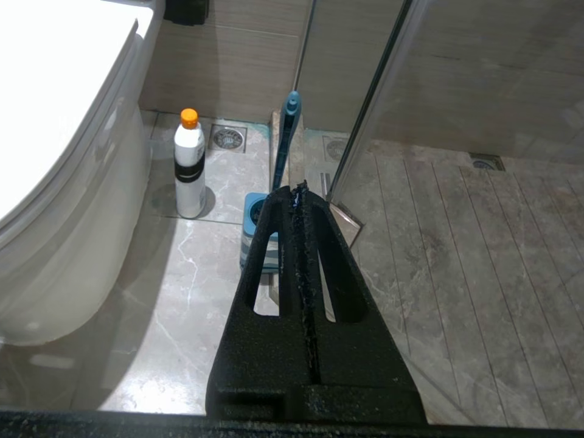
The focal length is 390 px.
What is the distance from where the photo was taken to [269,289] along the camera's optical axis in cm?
78.1

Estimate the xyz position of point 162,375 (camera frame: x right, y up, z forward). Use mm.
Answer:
(-237, -284, 691)

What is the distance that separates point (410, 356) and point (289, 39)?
2.428ft

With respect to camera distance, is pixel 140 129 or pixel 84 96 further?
pixel 140 129

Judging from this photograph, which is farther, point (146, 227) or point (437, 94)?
point (146, 227)

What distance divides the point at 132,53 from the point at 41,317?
44.0cm

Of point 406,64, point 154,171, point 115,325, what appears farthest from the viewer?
point 154,171

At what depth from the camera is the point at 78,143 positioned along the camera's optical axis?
43.9 cm

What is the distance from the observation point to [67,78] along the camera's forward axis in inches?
18.36

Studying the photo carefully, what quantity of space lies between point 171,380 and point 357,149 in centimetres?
51.9

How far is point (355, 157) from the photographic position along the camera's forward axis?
500 millimetres

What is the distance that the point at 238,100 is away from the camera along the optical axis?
41.13 inches

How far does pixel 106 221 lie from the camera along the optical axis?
0.70 metres

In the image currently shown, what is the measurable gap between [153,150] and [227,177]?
20.5 centimetres

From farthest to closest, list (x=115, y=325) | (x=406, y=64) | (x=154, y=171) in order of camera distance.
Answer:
(x=154, y=171), (x=115, y=325), (x=406, y=64)

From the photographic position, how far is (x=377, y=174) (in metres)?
0.51

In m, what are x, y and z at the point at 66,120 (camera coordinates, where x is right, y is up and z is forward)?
(-0.260, 0.113, 0.426)

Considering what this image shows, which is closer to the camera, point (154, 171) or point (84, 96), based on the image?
point (84, 96)

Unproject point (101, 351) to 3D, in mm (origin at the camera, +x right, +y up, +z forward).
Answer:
(-351, -244, 691)

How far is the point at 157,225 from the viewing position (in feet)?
2.82

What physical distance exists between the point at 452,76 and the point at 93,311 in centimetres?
70.2

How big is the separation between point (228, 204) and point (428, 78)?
2.039 ft

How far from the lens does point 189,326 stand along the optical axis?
75.3 cm
